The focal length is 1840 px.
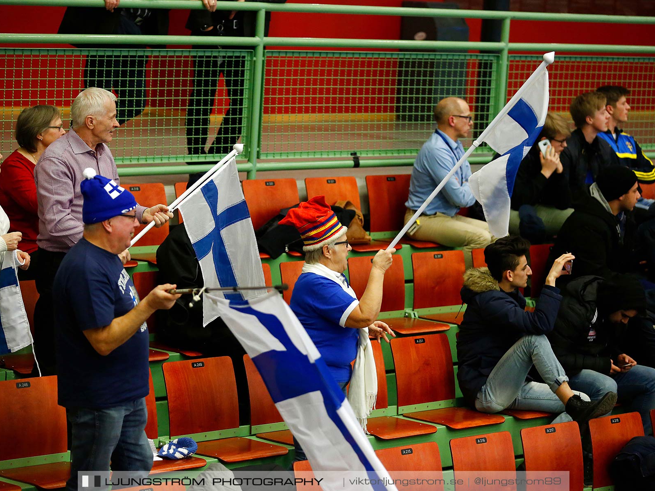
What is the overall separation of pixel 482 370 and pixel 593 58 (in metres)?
5.67

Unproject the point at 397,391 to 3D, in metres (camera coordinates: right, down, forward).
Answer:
(0.40, 0.83, 10.44)

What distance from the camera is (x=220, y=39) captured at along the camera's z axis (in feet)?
39.4

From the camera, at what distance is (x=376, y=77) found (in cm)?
1348

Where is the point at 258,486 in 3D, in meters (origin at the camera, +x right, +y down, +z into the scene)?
(-0.27, 0.94, 7.14)

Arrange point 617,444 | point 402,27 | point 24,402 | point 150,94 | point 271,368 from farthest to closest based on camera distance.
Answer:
1. point 402,27
2. point 150,94
3. point 617,444
4. point 24,402
5. point 271,368

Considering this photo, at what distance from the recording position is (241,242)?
922 centimetres

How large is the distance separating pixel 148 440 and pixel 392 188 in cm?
634

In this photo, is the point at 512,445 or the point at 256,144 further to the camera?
the point at 256,144

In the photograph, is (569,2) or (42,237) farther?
(569,2)

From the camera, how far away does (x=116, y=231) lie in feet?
21.4

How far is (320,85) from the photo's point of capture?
13.4m

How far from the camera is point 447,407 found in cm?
1082

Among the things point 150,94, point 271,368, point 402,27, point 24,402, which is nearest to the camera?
point 271,368

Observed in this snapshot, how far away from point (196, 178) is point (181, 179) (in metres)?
0.66

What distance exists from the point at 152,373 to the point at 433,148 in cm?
378

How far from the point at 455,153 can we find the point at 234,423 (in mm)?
4115

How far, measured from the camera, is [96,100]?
27.8ft

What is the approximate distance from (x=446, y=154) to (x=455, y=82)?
2176 mm

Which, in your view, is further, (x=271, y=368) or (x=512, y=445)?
(x=512, y=445)

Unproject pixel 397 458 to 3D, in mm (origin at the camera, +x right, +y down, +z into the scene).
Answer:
(326, 992, 8532)

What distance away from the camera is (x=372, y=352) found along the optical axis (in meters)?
8.82

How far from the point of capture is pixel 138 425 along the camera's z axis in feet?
22.8
